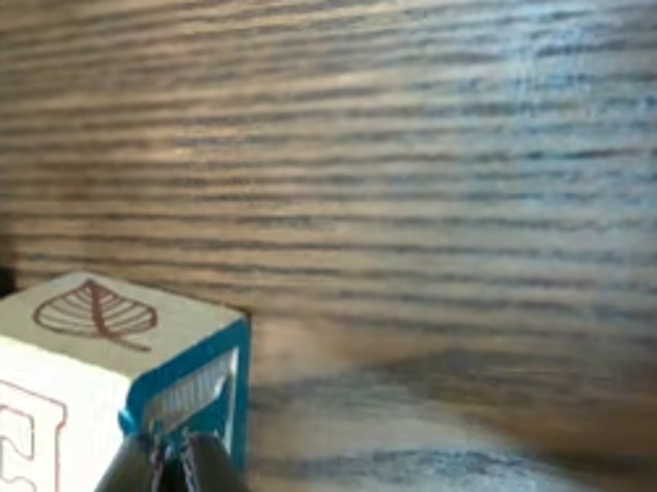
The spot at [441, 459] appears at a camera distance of 11.3 centimeters.
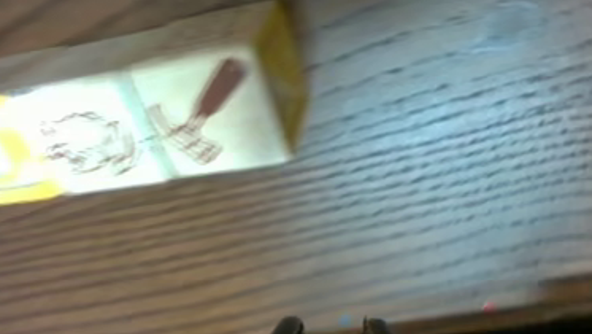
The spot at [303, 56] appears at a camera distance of 13.3 centimeters.
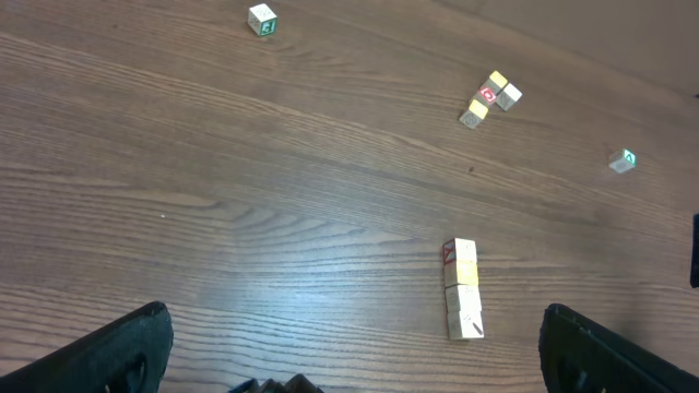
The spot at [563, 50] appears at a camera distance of 79.9 centimeters.
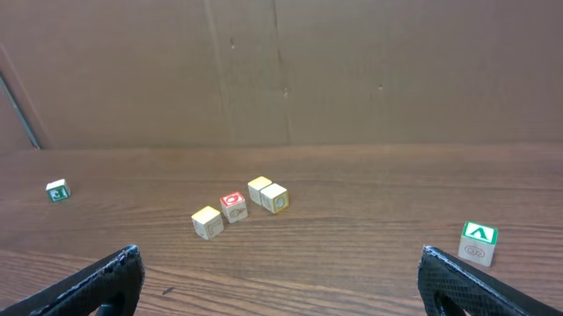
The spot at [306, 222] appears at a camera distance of 39.5 centimeters.
